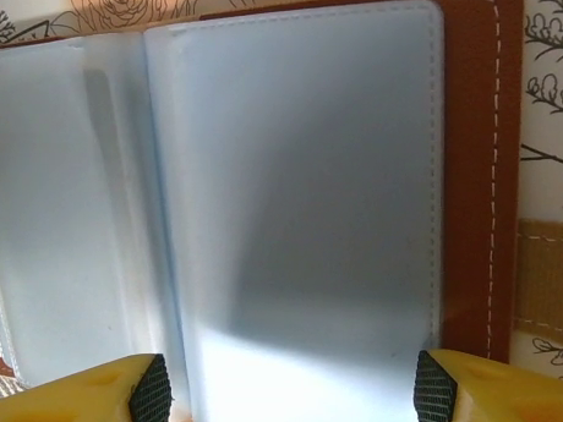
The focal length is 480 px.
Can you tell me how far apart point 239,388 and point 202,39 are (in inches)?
2.97

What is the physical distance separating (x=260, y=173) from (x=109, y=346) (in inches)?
2.63

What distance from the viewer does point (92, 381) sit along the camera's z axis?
0.079 metres

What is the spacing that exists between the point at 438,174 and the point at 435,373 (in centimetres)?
3.5

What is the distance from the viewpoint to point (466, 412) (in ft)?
0.235

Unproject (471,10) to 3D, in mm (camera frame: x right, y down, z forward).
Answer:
(30, -31, 73)

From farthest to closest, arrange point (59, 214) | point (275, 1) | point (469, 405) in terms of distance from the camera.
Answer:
1. point (59, 214)
2. point (275, 1)
3. point (469, 405)

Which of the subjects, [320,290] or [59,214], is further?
[59,214]

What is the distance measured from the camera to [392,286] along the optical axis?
89 millimetres

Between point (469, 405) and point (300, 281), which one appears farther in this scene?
point (300, 281)

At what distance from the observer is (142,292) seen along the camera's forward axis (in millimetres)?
115

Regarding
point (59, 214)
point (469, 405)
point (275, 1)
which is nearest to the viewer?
point (469, 405)

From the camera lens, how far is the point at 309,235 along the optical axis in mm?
92

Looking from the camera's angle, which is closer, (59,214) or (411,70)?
(411,70)

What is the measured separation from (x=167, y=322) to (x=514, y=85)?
0.089 m

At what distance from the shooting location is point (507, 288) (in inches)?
3.26

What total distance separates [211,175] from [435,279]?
4.7 cm

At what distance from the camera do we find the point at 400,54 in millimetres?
77

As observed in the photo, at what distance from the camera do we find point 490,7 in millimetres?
72

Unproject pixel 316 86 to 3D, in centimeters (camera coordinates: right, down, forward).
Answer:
(0.6, -2.2, 8.3)

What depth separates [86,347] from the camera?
5.08 inches

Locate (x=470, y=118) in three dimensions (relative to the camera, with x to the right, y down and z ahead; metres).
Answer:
(0.031, -0.015, 0.077)

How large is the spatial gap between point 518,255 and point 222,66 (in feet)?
0.209
